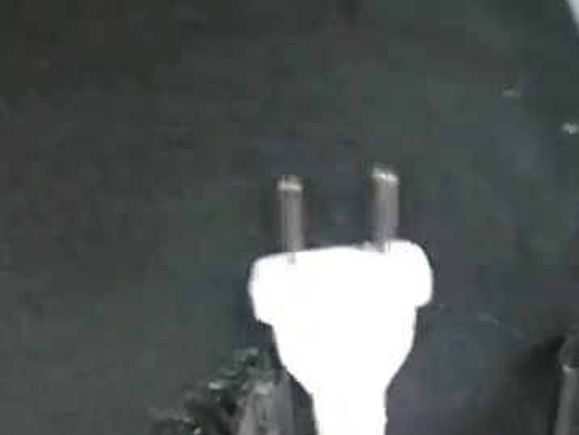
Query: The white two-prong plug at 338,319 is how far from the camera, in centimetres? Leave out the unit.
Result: 10.8
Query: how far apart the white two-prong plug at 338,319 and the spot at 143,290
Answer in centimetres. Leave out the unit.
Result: 3.0
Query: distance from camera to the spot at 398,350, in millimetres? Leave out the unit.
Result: 111
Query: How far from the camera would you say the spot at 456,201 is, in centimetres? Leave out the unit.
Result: 10.9
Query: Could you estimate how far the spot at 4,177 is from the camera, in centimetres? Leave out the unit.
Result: 10.6
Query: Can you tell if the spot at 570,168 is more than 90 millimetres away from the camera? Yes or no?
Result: Yes
